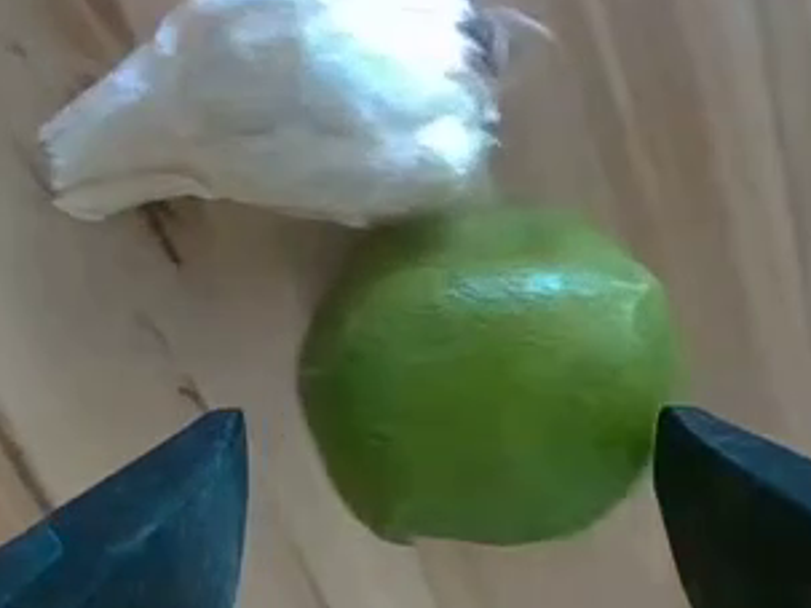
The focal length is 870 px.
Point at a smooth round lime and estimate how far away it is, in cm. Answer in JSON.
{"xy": [491, 373], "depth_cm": 10.5}
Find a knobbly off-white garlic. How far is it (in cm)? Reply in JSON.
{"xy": [277, 70], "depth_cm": 9.5}
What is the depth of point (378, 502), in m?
0.11
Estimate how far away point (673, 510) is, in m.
0.10
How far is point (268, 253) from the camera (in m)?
0.14
